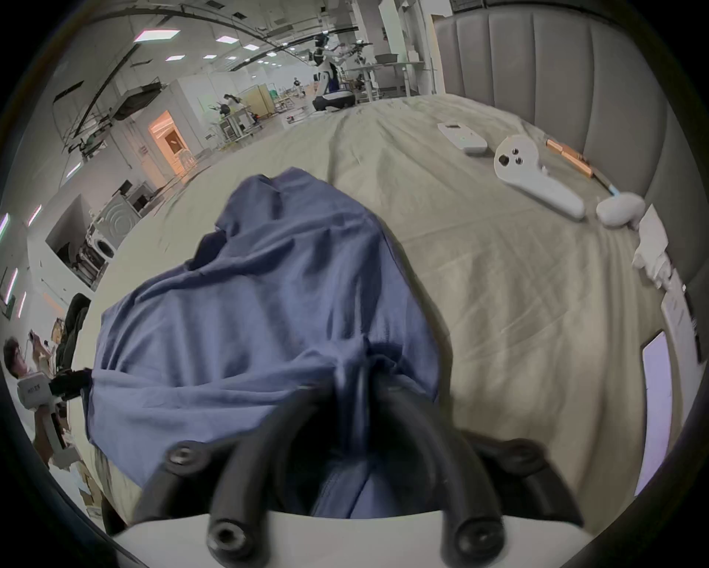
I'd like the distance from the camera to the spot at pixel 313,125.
511 millimeters
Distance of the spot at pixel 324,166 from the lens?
290 millimeters
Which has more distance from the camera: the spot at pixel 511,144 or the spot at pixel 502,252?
the spot at pixel 511,144
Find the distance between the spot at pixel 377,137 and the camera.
322 millimeters
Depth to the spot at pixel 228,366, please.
134 millimeters
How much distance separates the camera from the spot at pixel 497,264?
137 millimeters
